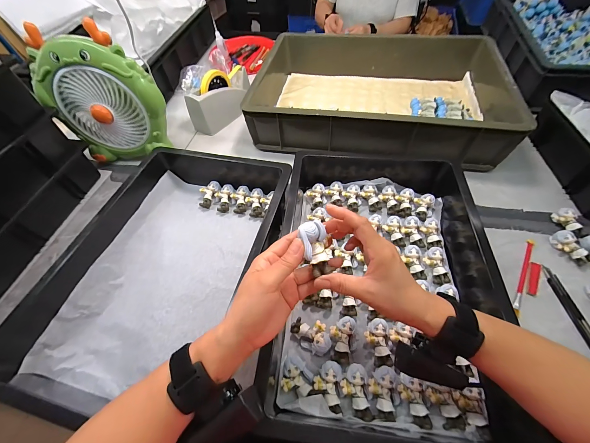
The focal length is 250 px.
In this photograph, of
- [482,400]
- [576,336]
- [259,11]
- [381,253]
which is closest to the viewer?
[381,253]

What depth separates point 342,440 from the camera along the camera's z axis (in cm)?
25.0

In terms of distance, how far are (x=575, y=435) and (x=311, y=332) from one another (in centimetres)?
27.2

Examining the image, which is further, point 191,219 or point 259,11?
point 259,11

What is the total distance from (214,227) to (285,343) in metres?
0.266

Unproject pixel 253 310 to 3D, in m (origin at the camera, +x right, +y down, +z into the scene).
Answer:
(-0.039, 0.082, 0.232)

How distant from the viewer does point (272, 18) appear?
1.905 m

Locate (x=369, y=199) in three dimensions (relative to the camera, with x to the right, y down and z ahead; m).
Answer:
(0.155, -0.046, 0.523)

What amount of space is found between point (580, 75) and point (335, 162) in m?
0.587

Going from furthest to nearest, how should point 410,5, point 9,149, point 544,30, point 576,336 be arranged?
point 410,5
point 544,30
point 9,149
point 576,336

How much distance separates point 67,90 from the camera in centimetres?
52.5

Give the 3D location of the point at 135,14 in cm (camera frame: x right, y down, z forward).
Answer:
(-52.4, -67.9, 82.5)

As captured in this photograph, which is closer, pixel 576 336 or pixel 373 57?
pixel 576 336

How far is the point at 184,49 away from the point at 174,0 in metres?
0.174

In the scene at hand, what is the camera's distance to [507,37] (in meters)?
0.732

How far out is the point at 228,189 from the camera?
0.539 m

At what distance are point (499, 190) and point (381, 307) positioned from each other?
1.610ft

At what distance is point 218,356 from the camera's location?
8.85 inches

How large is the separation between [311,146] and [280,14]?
1.856 meters

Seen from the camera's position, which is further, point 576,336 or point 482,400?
point 576,336

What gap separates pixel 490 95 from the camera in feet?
2.062

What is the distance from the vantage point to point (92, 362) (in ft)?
1.267

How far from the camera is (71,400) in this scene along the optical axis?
35.8cm
